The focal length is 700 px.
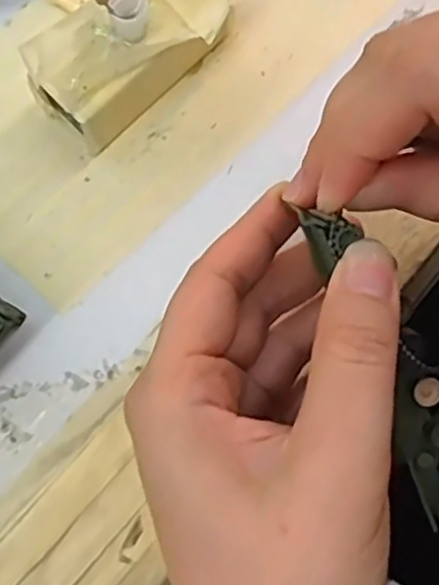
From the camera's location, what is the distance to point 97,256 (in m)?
0.267

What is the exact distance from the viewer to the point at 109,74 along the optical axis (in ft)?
0.804

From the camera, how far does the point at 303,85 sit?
0.278 metres

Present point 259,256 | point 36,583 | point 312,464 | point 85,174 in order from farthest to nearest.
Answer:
point 85,174 → point 36,583 → point 259,256 → point 312,464

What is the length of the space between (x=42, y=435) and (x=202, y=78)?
0.151m

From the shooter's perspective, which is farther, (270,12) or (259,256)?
(270,12)

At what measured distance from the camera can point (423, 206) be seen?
0.179m

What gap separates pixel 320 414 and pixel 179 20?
159mm

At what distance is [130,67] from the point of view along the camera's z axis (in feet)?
0.808

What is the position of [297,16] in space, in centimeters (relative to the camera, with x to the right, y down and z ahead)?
(3.4, -11.9, 28.7)

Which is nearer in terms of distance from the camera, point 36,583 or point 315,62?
point 36,583

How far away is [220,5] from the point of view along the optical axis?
24.8 centimetres

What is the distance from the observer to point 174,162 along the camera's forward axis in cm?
27.3

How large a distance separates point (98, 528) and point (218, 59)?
184 millimetres

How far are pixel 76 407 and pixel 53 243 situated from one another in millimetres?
62

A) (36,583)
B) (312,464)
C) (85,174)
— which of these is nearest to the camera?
(312,464)

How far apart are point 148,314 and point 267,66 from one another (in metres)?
0.114

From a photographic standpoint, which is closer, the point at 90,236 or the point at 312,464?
the point at 312,464

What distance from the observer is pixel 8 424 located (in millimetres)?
259

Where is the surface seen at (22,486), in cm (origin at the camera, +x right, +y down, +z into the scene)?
(-6.8, 6.6, 25.4)

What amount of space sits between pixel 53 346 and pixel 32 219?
5.0cm

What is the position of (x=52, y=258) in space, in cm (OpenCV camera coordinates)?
(-6.3, -1.3, 26.7)

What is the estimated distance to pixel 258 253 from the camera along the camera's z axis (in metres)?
0.209
